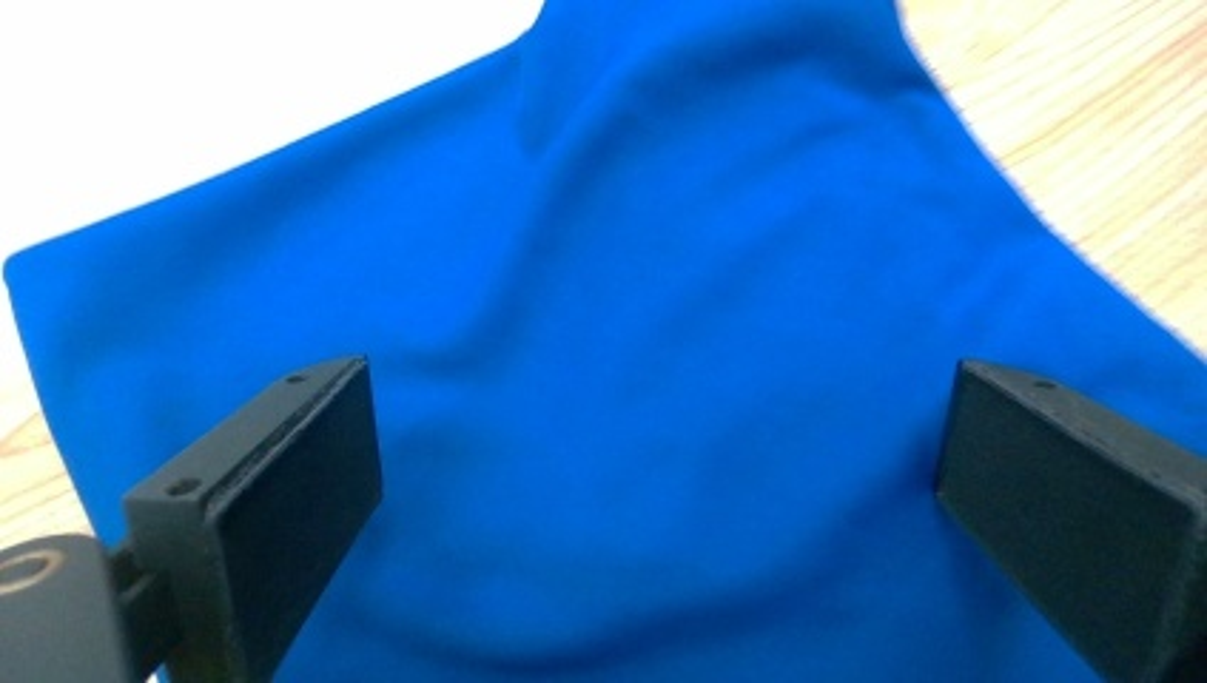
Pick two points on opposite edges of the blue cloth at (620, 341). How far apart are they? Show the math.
True span ≈ 20.4 cm
Opposite edges: (27, 341), (1182, 341)
Apparent span = 1182 - 27 = 1155 px
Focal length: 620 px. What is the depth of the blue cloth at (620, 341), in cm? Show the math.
Distance = focal length × true span / apparent span = 620 × 20.4 / 1155 = 11.0 cm
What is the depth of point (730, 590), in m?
0.09
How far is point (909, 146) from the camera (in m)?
0.13
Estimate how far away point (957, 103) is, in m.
0.14
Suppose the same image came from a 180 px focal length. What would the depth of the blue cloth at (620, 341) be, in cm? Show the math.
Distance = focal length × true span / apparent span = 180 × 20.4 / 1155 = 3.2 cm
